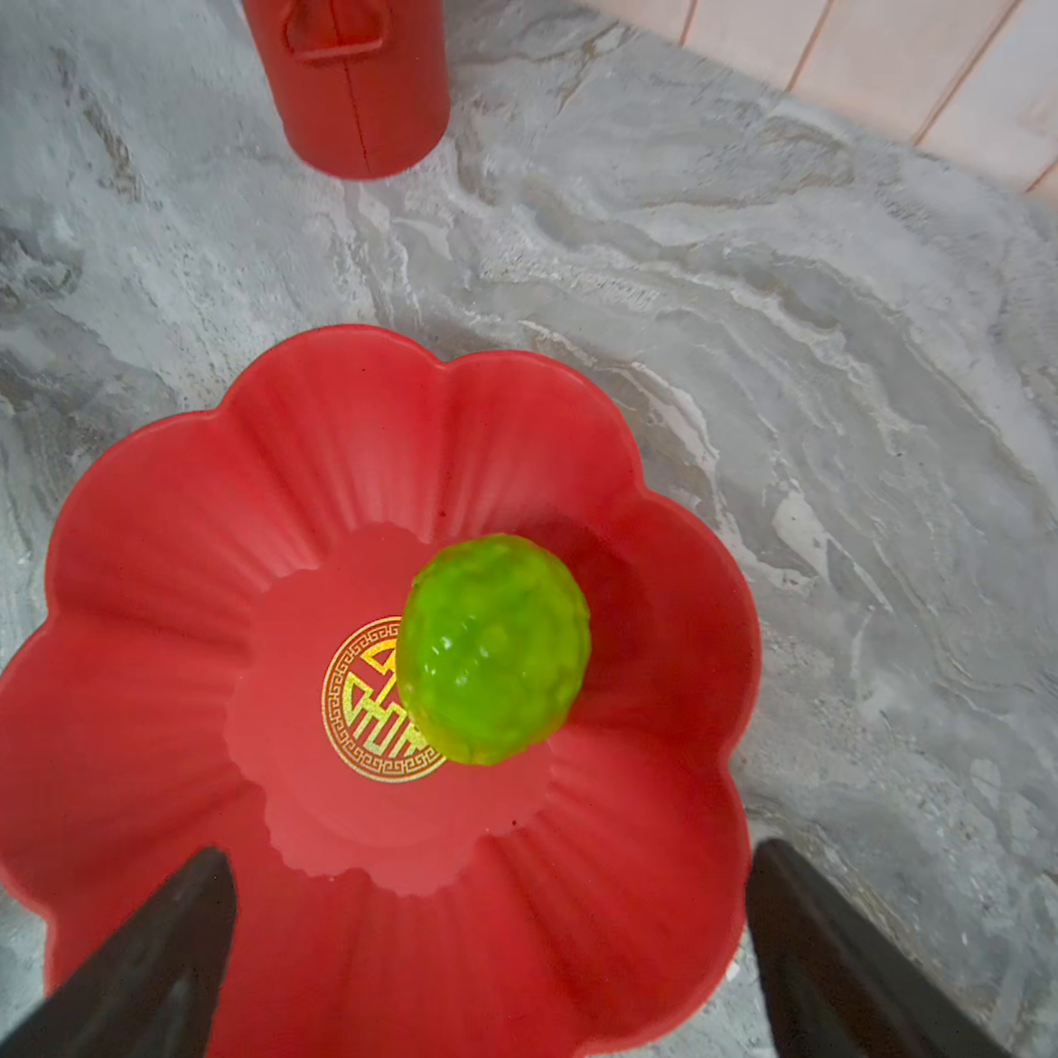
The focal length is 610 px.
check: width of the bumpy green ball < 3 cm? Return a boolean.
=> False
